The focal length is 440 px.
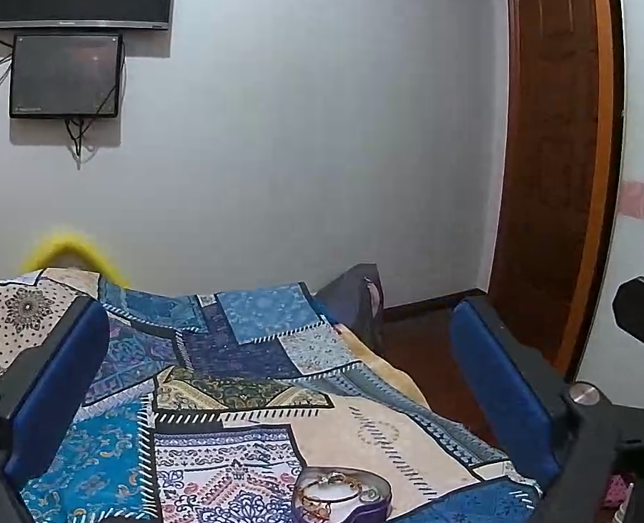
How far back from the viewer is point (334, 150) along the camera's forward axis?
1.78 meters

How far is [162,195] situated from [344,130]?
2.591 ft

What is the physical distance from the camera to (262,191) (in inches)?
66.67

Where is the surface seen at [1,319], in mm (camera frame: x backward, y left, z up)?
(-638, 567, -133)

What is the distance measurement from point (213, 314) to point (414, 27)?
1589 mm

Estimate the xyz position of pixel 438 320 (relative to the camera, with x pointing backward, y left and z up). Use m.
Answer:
(-2.256, -0.611, -0.323)

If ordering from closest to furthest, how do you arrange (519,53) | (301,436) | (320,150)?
(301,436) < (320,150) < (519,53)

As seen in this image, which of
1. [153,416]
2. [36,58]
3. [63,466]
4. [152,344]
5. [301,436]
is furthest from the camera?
[36,58]

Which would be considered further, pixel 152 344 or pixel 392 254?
pixel 392 254

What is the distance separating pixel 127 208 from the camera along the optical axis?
4.848ft

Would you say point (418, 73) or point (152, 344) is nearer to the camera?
point (152, 344)

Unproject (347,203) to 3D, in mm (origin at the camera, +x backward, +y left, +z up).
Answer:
(-1886, -109, 250)

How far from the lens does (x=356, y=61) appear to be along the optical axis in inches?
67.19

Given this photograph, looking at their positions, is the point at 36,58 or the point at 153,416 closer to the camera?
the point at 153,416

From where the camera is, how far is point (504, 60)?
6.688 ft

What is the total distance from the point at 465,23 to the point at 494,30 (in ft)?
0.76

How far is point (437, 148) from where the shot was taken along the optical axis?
2036 mm

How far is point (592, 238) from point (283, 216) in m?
1.16

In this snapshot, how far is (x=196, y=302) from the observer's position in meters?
1.04

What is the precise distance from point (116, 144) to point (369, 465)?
1358mm

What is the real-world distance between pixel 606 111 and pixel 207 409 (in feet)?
4.03

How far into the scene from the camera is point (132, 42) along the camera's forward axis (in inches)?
51.04

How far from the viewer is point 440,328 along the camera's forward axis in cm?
217.9
